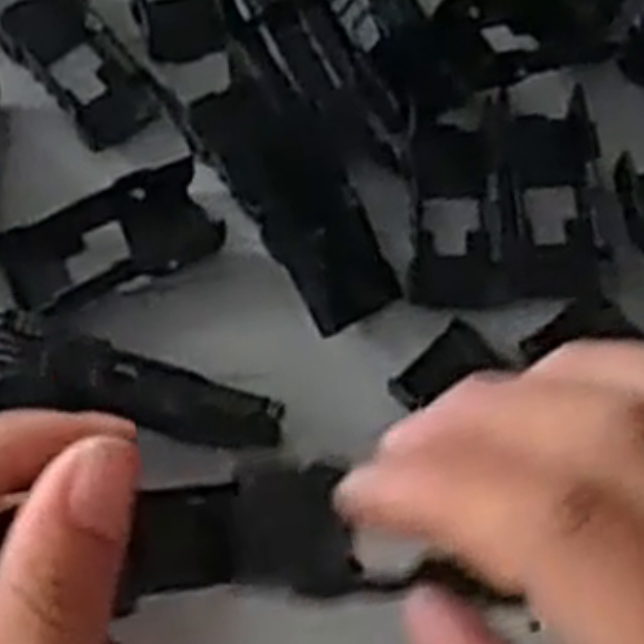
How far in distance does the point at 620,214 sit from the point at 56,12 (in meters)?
0.155

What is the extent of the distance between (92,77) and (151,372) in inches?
3.62

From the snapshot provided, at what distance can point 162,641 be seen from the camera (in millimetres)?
319

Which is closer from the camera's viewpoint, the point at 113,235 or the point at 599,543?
the point at 599,543

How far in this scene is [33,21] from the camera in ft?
1.232

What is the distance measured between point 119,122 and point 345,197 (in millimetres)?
63

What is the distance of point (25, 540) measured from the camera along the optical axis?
0.231 meters

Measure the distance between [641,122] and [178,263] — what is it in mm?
128

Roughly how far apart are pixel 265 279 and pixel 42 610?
0.469 feet

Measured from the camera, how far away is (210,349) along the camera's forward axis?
345 mm

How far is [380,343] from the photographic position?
1.154 feet

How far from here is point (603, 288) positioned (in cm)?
35.6

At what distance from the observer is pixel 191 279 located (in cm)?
35.3

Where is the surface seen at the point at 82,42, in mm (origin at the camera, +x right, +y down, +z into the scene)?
(-63, -74, 377)

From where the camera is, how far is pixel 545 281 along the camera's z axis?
362mm

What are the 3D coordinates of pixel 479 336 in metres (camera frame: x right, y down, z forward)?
(0.037, 0.003, 0.349)

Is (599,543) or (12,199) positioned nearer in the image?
(599,543)

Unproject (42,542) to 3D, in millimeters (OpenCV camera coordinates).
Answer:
(-44, 34, 231)

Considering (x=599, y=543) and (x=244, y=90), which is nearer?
(x=599, y=543)

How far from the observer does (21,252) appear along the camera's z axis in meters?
0.353

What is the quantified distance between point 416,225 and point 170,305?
0.063 meters
